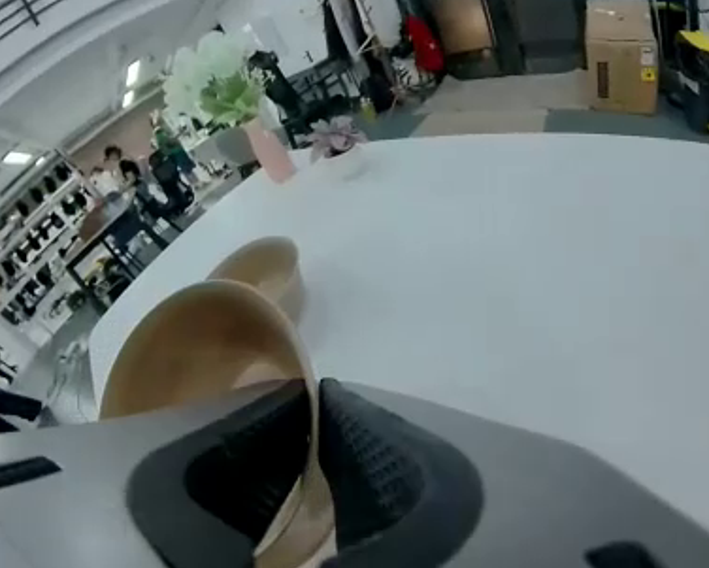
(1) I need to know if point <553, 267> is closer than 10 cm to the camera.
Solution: No
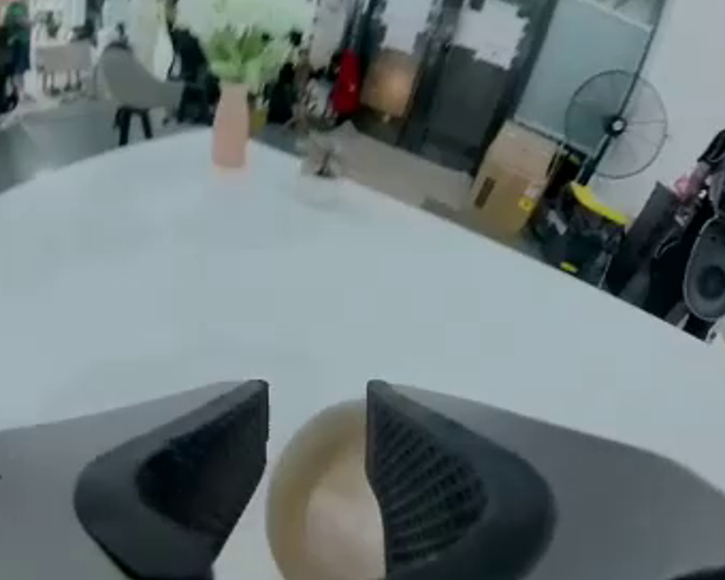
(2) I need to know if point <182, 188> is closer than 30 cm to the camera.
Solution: No
